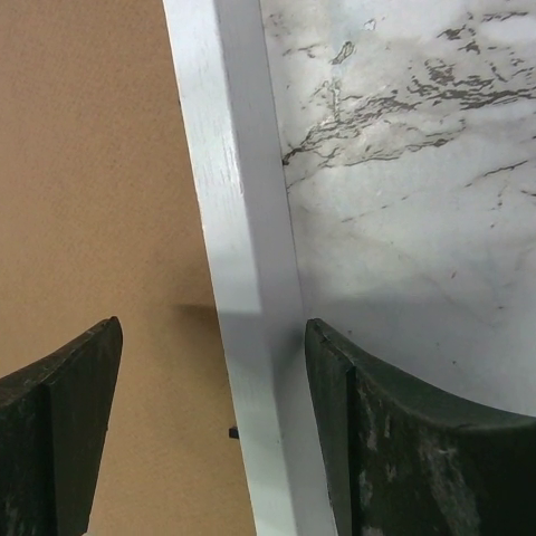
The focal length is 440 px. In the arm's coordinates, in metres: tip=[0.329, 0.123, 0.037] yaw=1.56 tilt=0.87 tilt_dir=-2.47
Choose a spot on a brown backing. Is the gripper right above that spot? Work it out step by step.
Brown backing: at (29, 166)
Spot straight below the gripper: (238, 315)
Offset right in the image ≈ -0.114 m
Offset up in the image ≈ 0.056 m
Image right, in the arm's axes = (cos(yaw), sin(yaw)) = (cos(1.56), sin(1.56)) = (0.011, 1.000)
Image up, in the arm's axes = (-sin(yaw), cos(yaw)) = (-1.000, 0.011)
Move = offset right × image right + offset up × image up = -0.114 × (0.011, 1.000) + 0.056 × (-1.000, 0.011) = (-0.057, -0.113) m
New position = tip + move = (0.329, 0.123) + (-0.057, -0.113) = (0.272, 0.010) m
Distance to move = √((-0.057)² + (-0.113)²) = 0.127 m
Lined up (within 0.02 m)? 0.127 ≥ 0.02, so no
